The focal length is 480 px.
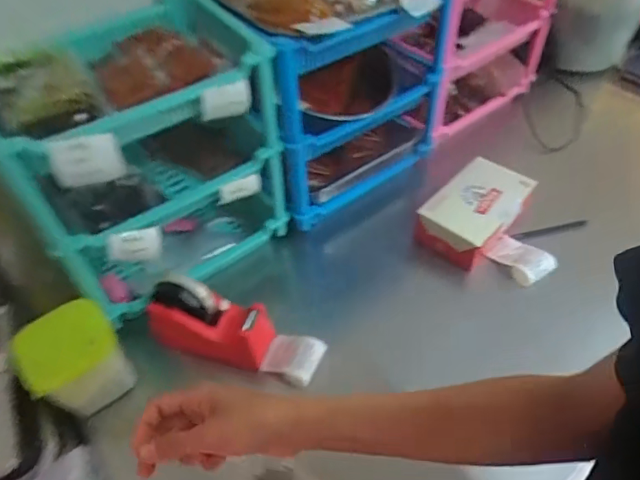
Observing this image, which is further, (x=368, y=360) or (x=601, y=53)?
(x=601, y=53)

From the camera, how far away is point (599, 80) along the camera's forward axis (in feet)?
3.154

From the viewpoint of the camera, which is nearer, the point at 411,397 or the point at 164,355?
the point at 411,397

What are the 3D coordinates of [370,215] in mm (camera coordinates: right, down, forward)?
(85, -41, 820)

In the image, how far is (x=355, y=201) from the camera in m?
0.794

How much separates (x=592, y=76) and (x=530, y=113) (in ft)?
0.509

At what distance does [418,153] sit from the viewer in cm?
83.1

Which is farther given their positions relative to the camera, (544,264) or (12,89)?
(544,264)

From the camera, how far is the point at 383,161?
77.0cm

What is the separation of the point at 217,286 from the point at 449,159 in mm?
483

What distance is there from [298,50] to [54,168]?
29.9 cm

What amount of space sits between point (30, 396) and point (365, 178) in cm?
52.4

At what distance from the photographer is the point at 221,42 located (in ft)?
1.907

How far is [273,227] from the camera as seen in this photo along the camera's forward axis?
757 millimetres

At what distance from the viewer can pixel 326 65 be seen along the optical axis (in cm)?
64.3

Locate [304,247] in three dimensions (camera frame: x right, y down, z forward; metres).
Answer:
(-0.024, 0.013, 0.793)

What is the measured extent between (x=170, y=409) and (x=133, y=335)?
0.370 meters

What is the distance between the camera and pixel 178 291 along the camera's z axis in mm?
615

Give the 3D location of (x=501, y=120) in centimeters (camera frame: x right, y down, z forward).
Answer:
(35.2, -23.3, 92.8)

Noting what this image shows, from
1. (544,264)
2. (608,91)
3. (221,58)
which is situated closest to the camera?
(221,58)

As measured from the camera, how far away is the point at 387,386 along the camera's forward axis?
2.670 ft

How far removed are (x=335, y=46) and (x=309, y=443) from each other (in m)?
0.449

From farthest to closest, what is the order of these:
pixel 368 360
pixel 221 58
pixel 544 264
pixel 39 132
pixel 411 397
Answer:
pixel 368 360 > pixel 544 264 > pixel 221 58 > pixel 39 132 > pixel 411 397
